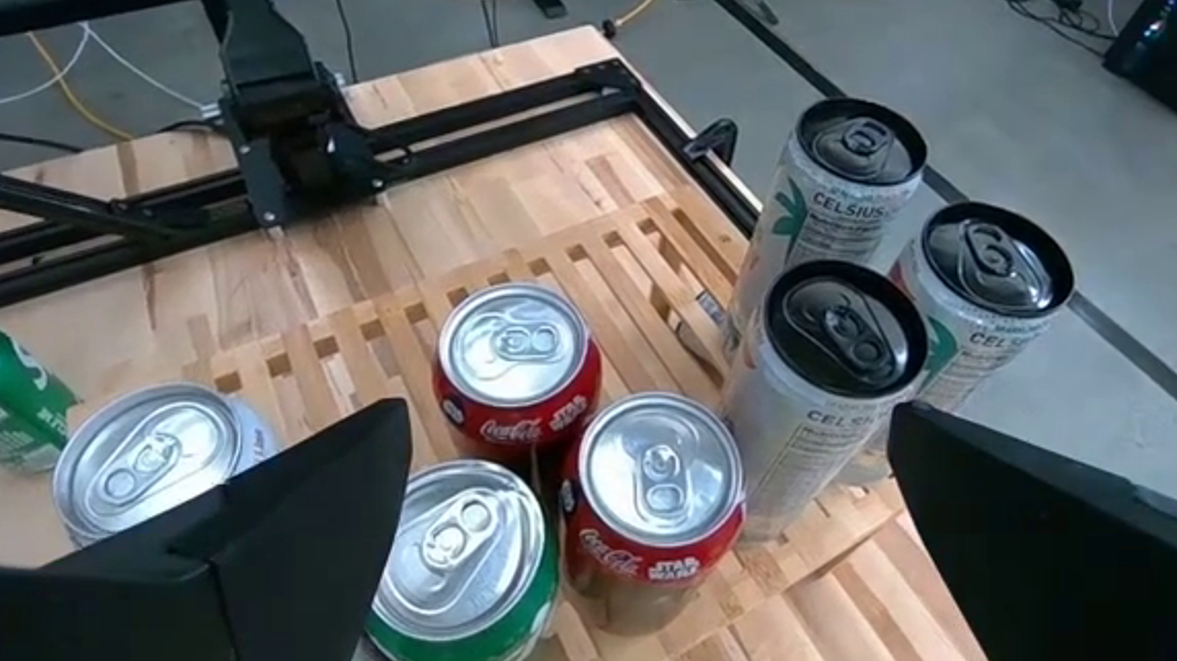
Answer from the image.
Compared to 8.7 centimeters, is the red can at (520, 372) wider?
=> no
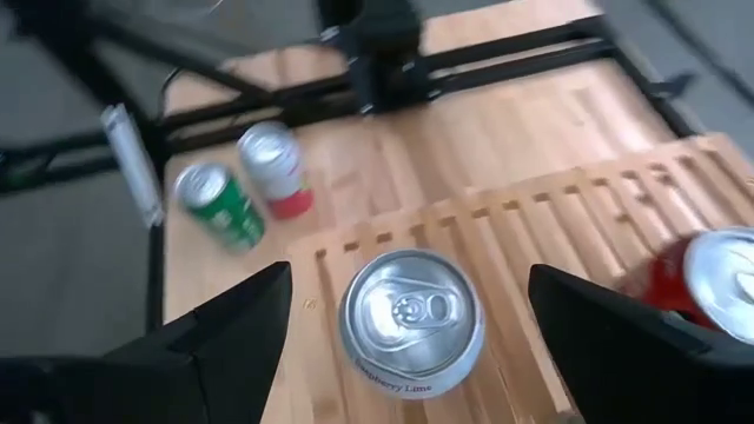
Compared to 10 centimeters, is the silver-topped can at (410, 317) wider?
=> no
